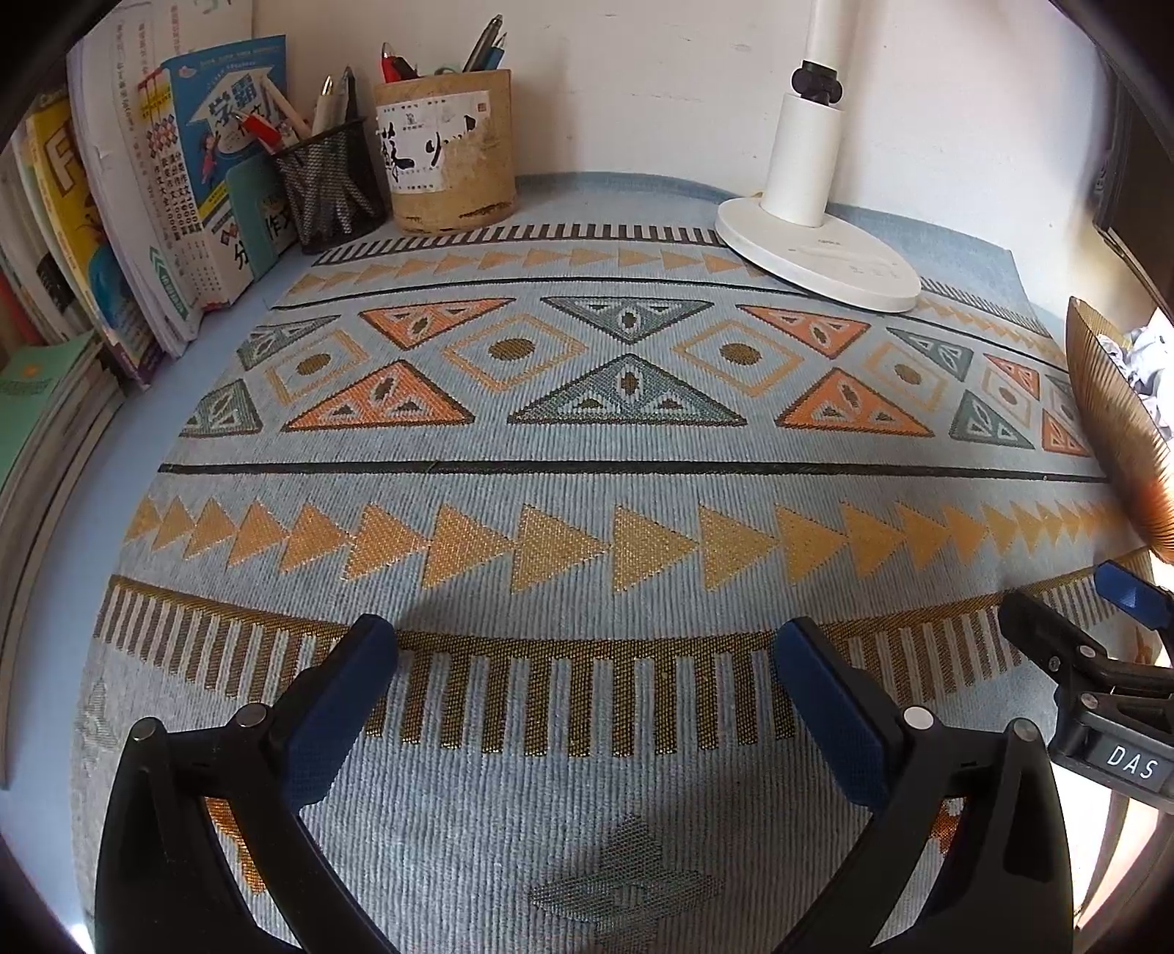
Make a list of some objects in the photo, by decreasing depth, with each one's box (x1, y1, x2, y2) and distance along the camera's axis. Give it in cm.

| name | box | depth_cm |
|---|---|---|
| black mesh pen cup | [274, 119, 387, 254] | 23.8 |
| white round stand | [716, 198, 921, 313] | 22.6 |
| wooden pen holder | [373, 70, 517, 233] | 21.2 |
| patterned woven tablecloth | [73, 178, 1146, 954] | 14.9 |

